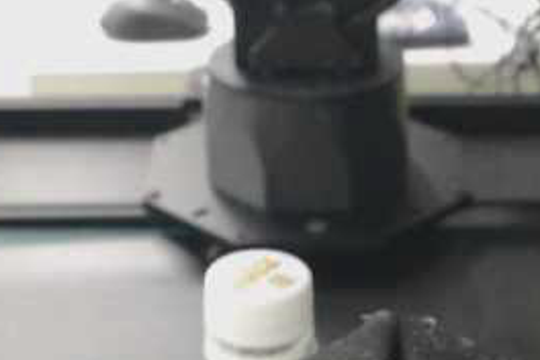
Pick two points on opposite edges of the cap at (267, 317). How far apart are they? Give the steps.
Physical span ≈ 3.2 cm
Opposite edges: (204, 320), (314, 316)
Apparent span = √((314 − 204)² + (320 − 316)²) = 110 px
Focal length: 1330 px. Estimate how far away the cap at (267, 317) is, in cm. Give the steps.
Distance from the camera = focal length × physical span ÷ apparent span = 1330 × 3.2 ÷ 110 = 38.7 cm
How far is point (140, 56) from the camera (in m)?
1.185
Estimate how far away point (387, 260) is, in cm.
83.1
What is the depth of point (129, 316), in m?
0.770
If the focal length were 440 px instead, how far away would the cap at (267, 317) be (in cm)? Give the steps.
Distance from the camera = focal length × physical span ÷ apparent span = 440 × 3.2 ÷ 110 = 12.8 cm
